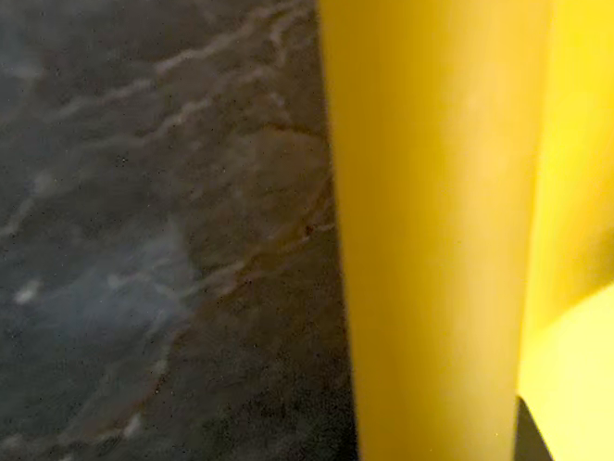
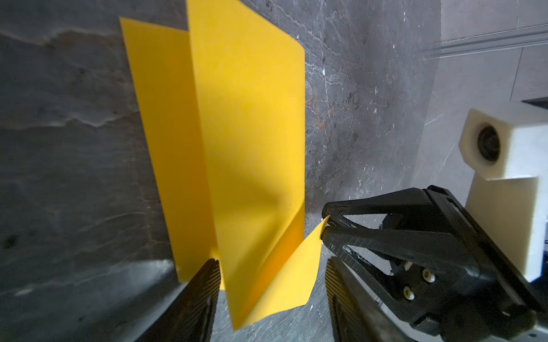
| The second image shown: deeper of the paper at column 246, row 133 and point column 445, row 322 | point column 445, row 322 |
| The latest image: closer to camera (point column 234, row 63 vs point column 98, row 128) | point column 98, row 128 |
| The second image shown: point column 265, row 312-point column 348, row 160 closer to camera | point column 265, row 312 |
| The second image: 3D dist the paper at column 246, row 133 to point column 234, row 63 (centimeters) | 3.0 |
